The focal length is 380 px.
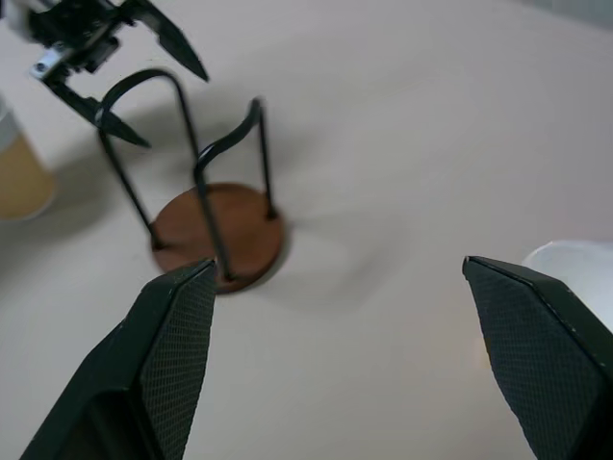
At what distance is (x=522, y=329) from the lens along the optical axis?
3.01 inches

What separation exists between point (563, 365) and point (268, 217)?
25.7cm

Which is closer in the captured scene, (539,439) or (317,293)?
(539,439)

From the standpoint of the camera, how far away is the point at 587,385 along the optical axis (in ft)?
0.20

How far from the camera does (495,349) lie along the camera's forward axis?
8.7 cm

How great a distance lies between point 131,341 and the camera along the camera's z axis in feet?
0.20

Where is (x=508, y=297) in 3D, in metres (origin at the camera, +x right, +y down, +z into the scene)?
(0.043, 0.015, 0.082)

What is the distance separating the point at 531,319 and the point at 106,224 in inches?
12.79

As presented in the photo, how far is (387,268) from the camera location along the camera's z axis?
288 mm

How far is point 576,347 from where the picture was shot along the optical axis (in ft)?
0.20

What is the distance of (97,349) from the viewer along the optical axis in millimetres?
63

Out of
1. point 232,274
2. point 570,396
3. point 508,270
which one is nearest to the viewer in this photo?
point 570,396

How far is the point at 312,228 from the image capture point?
31.0cm

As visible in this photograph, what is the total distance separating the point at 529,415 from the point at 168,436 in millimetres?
68

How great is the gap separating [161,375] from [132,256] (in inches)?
10.25

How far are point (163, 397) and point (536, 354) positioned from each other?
6.9 cm

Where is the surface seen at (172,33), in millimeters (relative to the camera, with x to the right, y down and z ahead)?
(-106, -157, 298)

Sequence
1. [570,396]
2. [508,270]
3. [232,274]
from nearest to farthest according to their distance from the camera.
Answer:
[570,396], [508,270], [232,274]

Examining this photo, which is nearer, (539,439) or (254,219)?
(539,439)

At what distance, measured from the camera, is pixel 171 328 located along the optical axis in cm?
6.9

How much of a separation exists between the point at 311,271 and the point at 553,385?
224 millimetres

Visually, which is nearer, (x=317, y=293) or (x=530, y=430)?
(x=530, y=430)

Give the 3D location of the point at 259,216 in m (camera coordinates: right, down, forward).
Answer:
(-0.039, -0.012, 0.311)
